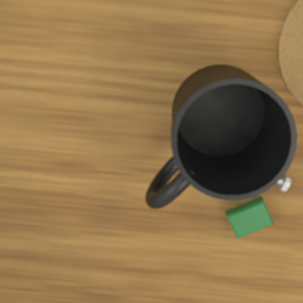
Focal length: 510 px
The photo places the mug at (225, 137) at a depth of 0.37 m.
The 3D distance between the spot at pixel (32, 79) and the block at (249, 217) comes to 0.19 m.
From the viewpoint of this photo, the block at (249, 217) is 0.37 m away.
The z-distance from the camera to the spot at pixel (1, 248) is 0.40 m.
The Euclidean distance from the spot at pixel (293, 69) to the spot at pixel (16, 13) measures 0.20 m.
The real-world distance between the mug at (225, 137) and the spot at pixel (251, 89) is approximately 0.04 m.
